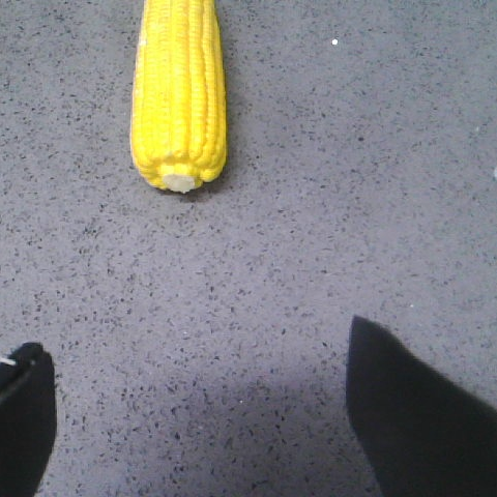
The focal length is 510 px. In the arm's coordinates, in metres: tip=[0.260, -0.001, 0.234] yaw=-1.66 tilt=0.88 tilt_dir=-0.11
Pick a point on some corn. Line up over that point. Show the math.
Corn: at (178, 114)
Spot straight below the gripper: (201, 450)
Gap right in the image ≈ -0.009 m
Gap up in the image ≈ 0.150 m
Image right, in the arm's axes = (cos(yaw), sin(yaw)) = (cos(-1.66), sin(-1.66)) = (-0.089, -0.996)
Image up, in the arm's axes = (-sin(yaw), cos(yaw)) = (0.996, -0.089)
Move = gap right × image right + gap up × image up = -0.009 × (-0.089, -0.996) + 0.150 × (0.996, -0.089) = (0.150, -0.004) m
Target = tip + move = (0.260, -0.001) + (0.150, -0.004) = (0.410, -0.005) m
Length of the move = √(0.150² + (-0.004)²) = 0.150 m
Lined up before moving (within 0.02 m)? 0.150 ≥ 0.02, so no
